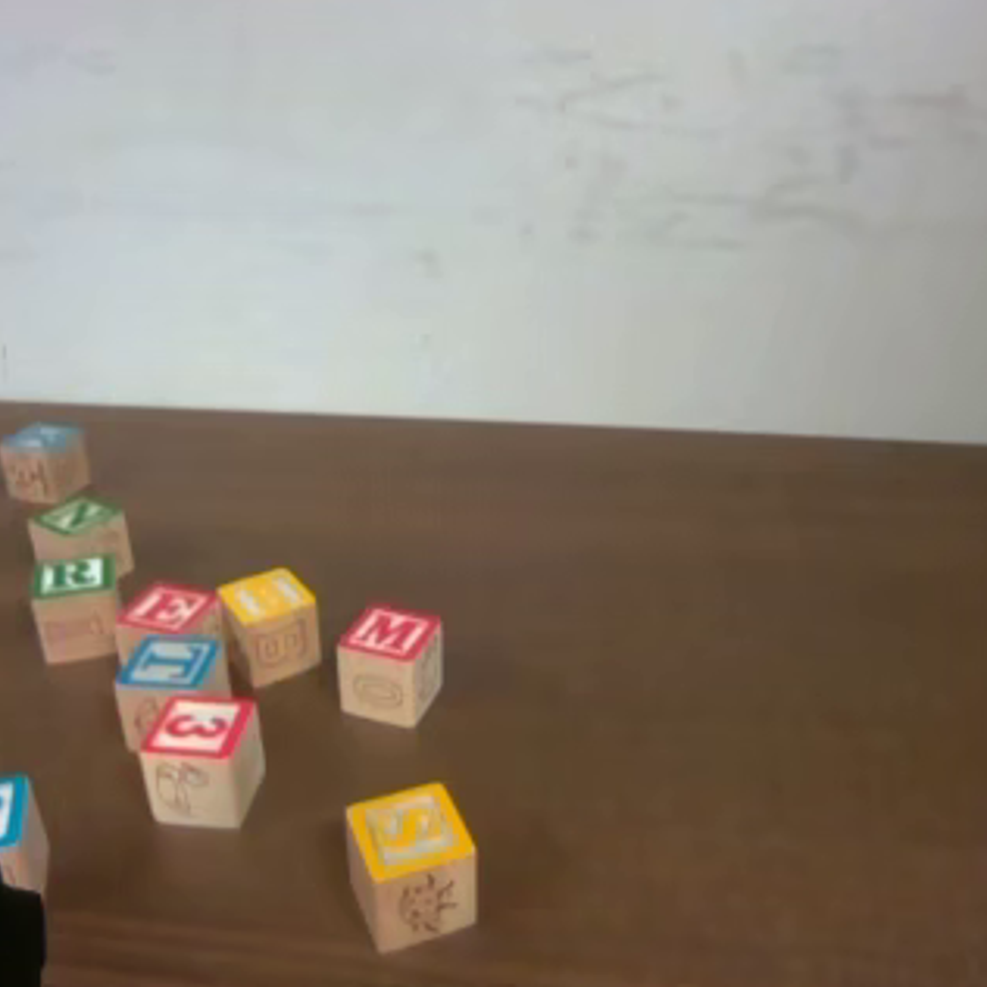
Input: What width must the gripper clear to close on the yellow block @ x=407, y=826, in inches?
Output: 1.2 inches
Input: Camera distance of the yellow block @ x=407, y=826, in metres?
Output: 0.294 metres
